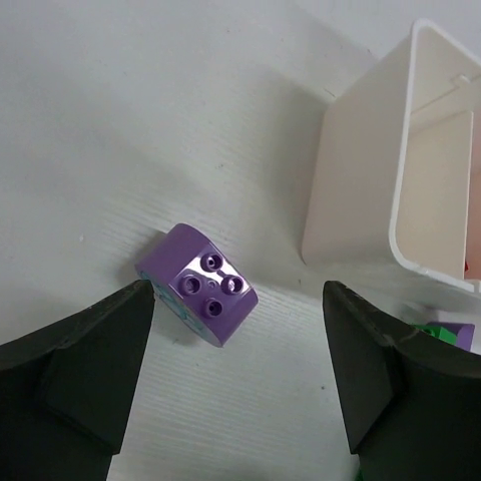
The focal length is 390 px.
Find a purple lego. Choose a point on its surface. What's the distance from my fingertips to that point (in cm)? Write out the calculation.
Where the fingertips would meet: pixel (242, 289), depth ≈ 14.9 cm
Purple lego: pixel (191, 276), depth ≈ 18.6 cm
Ahead = object depth - fingertip depth = 18.6 - 14.9 = 3.7 cm
Right of the fingertips ≈ -2.5 cm
Down from the fingertips ≈ -0.2 cm
Straight-line distance = √(ahead² + right² + down²) = √(3.7² + (-2.5)² + (-0.2)²) = 4.5 cm
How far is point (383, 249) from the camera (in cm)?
18.5
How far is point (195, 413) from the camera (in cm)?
22.1
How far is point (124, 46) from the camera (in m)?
0.225
